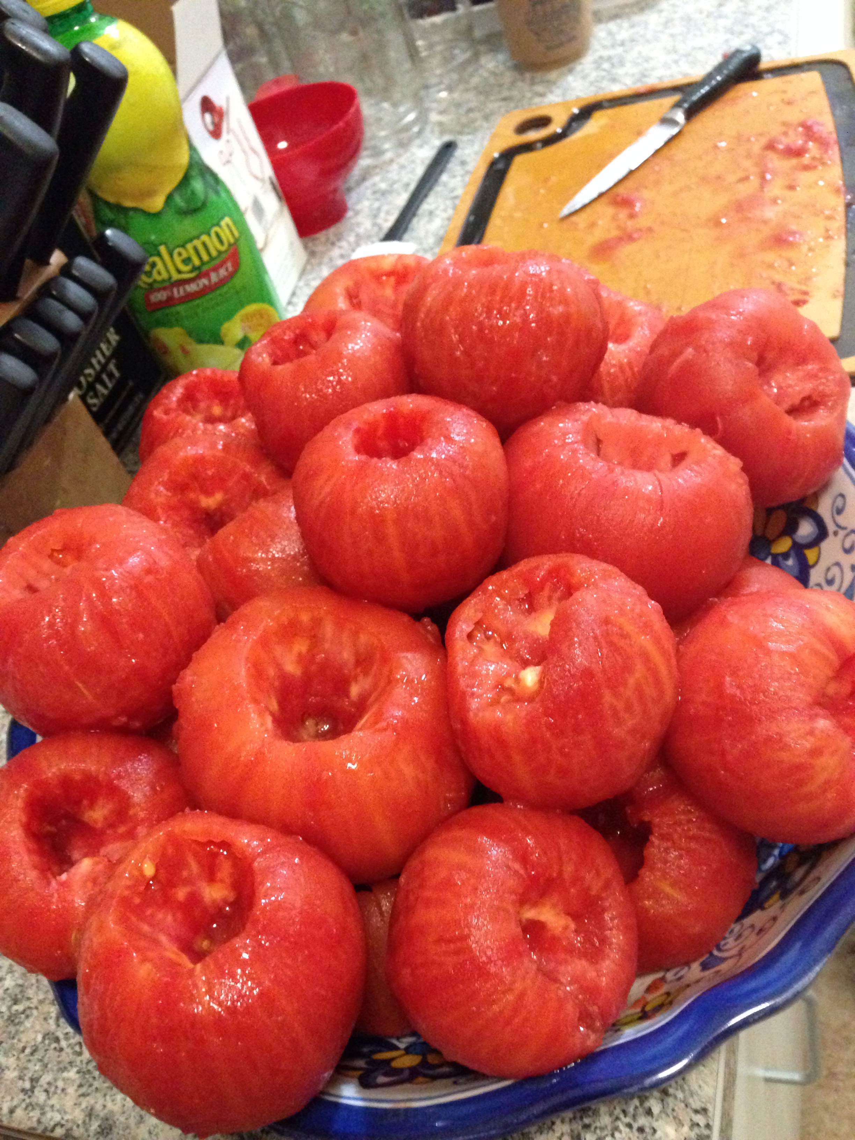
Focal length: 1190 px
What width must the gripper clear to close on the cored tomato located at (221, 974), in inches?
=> Approx. 3.0 in
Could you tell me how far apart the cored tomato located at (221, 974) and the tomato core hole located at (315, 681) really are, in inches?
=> Approx. 3.4 in
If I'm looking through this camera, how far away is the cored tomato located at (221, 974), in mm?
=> Approx. 281 mm
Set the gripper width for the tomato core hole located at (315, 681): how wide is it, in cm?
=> Approx. 3.5 cm
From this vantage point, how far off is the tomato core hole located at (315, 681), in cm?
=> Approx. 33.6 cm
